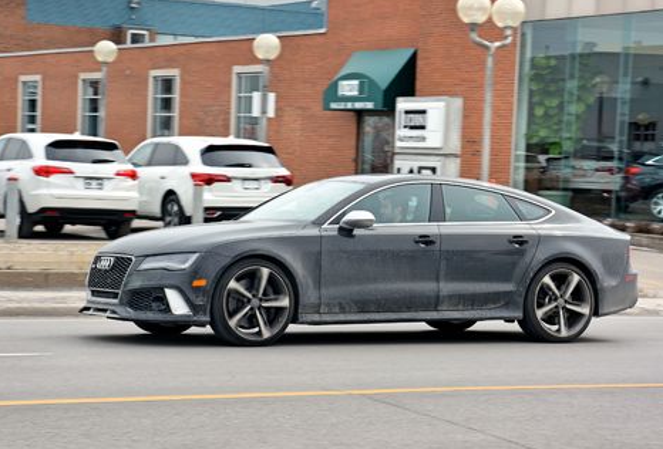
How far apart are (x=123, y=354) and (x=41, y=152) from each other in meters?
11.8

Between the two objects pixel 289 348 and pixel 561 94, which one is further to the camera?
pixel 561 94

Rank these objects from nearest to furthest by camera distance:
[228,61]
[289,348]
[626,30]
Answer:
[289,348] < [626,30] < [228,61]

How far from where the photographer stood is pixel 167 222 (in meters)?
24.7

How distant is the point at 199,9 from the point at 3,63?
14823mm

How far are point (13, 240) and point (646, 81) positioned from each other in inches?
559

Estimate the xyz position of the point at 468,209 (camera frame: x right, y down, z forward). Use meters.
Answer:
(1.29, -0.14, 13.02)

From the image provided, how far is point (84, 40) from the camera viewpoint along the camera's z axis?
63.7 metres

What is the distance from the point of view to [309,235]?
12045 mm

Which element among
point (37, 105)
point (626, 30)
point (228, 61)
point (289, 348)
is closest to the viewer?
point (289, 348)

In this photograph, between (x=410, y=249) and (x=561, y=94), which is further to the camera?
(x=561, y=94)

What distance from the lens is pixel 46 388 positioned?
30.4ft

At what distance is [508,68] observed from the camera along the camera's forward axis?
103 ft

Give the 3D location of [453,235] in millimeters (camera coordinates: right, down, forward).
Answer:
(1114, 98, 12697)

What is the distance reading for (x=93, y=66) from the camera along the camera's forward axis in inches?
1873

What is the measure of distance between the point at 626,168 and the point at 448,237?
1657cm

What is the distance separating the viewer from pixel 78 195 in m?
22.2

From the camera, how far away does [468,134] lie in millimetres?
32153

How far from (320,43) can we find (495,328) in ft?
76.2

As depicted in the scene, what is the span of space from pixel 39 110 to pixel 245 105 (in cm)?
1371

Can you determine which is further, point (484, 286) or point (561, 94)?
point (561, 94)

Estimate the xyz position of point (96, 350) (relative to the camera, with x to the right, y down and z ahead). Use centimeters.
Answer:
(-196, 105, 1146)

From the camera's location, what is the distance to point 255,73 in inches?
1559
